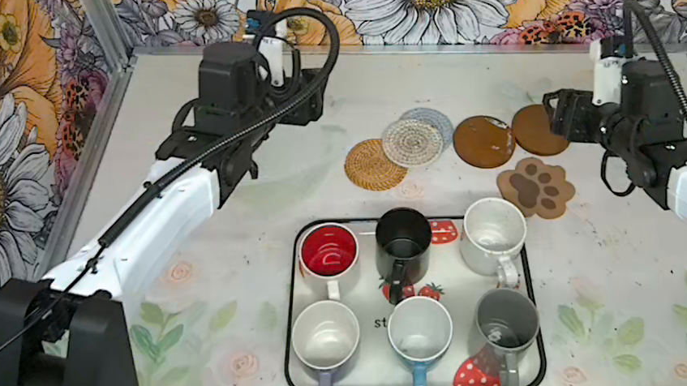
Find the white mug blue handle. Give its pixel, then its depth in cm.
(422, 336), 85.9 cm
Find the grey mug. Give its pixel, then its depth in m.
(508, 321), 0.849 m
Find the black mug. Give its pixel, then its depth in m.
(403, 236), 0.921 m
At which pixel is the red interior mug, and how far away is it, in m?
(329, 250), 0.931 m
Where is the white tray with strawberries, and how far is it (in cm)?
(365, 334), 87.7 cm
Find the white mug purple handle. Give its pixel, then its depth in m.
(327, 335), 0.854 m
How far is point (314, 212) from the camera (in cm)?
100.8
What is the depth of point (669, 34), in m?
1.285
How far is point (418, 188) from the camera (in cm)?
104.0
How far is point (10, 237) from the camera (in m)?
0.919
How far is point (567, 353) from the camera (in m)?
0.863
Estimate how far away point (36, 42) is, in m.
1.003
